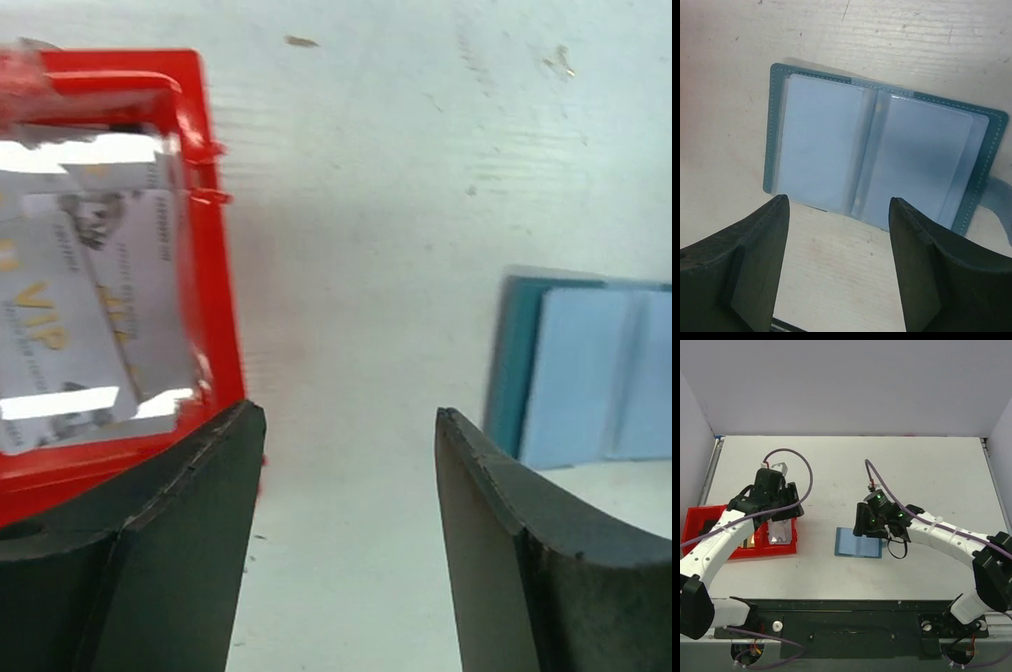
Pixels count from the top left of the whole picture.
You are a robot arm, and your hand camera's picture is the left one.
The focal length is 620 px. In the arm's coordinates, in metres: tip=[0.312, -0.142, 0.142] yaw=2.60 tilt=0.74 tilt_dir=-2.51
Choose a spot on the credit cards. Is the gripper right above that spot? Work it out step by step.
Credit cards: at (53, 334)
Where the gripper would land: (257, 325)
Gap right in the image ≈ -0.081 m
Gap up in the image ≈ 0.003 m
Image right, in the arm's axes = (cos(yaw), sin(yaw)) = (cos(2.60), sin(2.60)) = (-0.857, 0.516)
Image up, in the arm's axes = (-sin(yaw), cos(yaw)) = (-0.516, -0.857)
Move = gap right · image right + gap up · image up = -0.081 · (-0.857, 0.516) + 0.003 · (-0.516, -0.857) = (0.068, -0.044) m
Goal = tip + move = (0.312, -0.142) + (0.068, -0.044) = (0.380, -0.186) m
Distance to move = √(0.068² + (-0.044)²) = 0.081 m
Lined up (within 0.02 m)? 0.081 ≥ 0.02, so no
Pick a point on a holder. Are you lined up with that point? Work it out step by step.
Holder: at (617, 370)
Where the gripper would land: (257, 325)
Gap right in the image ≈ 0.191 m
Gap up in the image ≈ -0.032 m
Image right, in the arm's axes = (cos(yaw), sin(yaw)) = (cos(2.60), sin(2.60)) = (-0.857, 0.516)
Image up, in the arm's axes = (-sin(yaw), cos(yaw)) = (-0.516, -0.857)
Move = gap right · image right + gap up · image up = 0.191 · (-0.857, 0.516) + (-0.032) · (-0.516, -0.857) = (-0.147, 0.126) m
Goal = tip + move = (0.312, -0.142) + (-0.147, 0.126) = (0.165, -0.016) m
Distance to move = √((-0.147)² + 0.126²) = 0.194 m
Lined up (within 0.02 m)? 0.194 ≥ 0.02, so no
